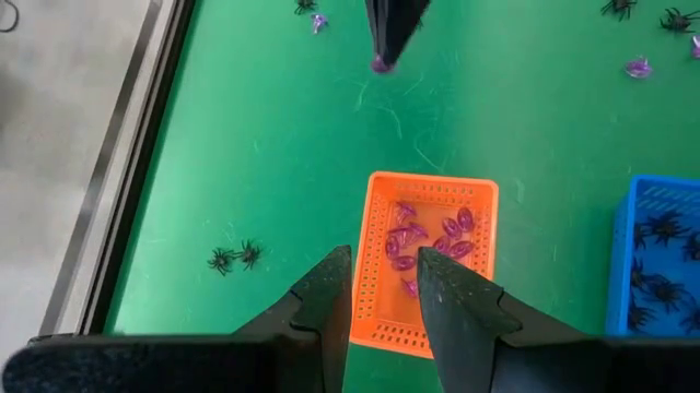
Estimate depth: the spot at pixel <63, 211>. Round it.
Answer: Roughly 157 cm.
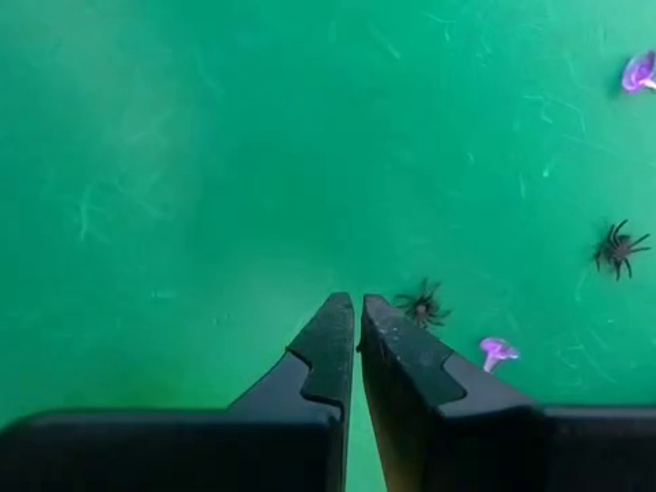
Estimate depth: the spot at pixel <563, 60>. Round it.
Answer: Roughly 24 cm.
